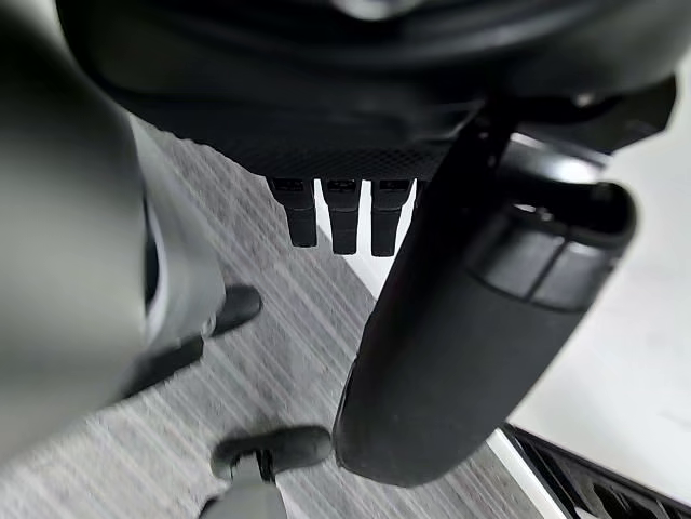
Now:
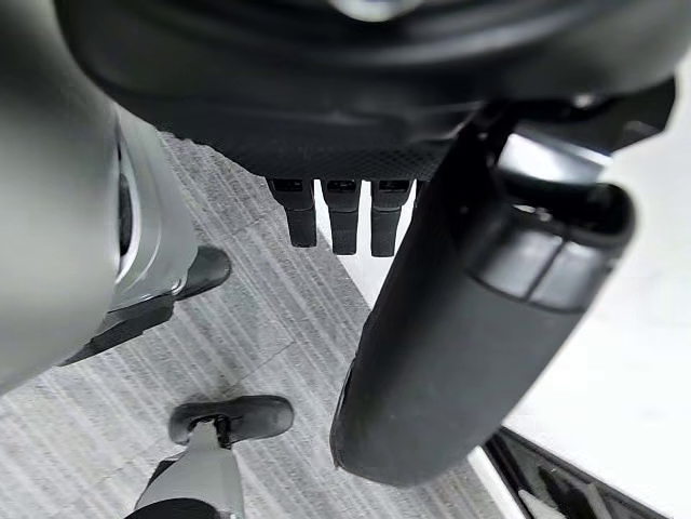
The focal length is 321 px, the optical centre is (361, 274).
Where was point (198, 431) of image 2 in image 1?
[241, 466]
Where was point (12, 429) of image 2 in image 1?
[62, 475]
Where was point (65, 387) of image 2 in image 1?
[110, 430]
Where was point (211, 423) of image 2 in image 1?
[253, 457]
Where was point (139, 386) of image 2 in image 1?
[181, 424]
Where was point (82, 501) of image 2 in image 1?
out of view
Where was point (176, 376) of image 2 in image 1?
[216, 413]
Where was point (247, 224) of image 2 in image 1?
[274, 257]
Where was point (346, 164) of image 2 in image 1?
on the gripper
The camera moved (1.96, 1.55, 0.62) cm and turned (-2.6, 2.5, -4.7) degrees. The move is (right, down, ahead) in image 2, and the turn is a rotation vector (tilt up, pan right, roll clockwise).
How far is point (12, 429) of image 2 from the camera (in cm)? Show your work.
Same point in image 1: (62, 475)
Lens distortion: too large to triangulate
Estimated depth: about 44.5 cm
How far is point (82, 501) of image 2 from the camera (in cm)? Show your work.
Same point in image 1: out of view, so can't triangulate
Estimated depth: about 47.1 cm
